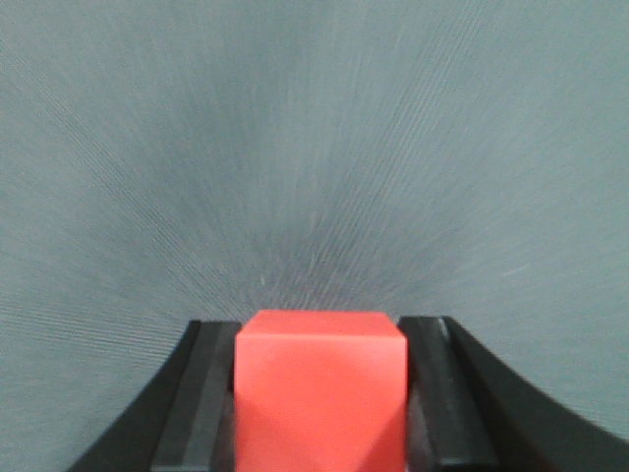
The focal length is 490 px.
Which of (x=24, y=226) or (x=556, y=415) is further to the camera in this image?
(x=24, y=226)

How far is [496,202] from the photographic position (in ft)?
0.64

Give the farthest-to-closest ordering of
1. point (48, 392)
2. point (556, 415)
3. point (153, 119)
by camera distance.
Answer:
point (153, 119)
point (48, 392)
point (556, 415)

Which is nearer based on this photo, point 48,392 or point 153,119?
point 48,392

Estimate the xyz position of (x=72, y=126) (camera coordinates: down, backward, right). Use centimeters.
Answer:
(-3.7, -19.5, -9.6)

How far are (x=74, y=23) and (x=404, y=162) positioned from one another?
0.15 metres

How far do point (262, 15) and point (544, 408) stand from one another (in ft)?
0.61

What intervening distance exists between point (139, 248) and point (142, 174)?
29 millimetres

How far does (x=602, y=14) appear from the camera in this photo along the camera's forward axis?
0.22m

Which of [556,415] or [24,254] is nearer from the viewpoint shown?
[556,415]

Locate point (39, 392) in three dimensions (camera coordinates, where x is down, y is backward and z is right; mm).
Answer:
(61, -172, -96)

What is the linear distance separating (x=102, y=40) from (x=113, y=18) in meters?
0.01

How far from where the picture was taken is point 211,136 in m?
0.20

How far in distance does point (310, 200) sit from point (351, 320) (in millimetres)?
88

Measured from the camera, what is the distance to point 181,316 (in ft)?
0.59

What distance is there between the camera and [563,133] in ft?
0.66

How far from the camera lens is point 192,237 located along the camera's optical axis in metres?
0.19

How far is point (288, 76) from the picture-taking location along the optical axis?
0.20m

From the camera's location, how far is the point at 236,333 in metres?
0.10

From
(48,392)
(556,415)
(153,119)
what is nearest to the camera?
(556,415)

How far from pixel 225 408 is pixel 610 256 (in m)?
0.17

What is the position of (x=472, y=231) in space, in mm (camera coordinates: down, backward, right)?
(5, -192, 62)

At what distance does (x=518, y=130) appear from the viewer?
202 millimetres
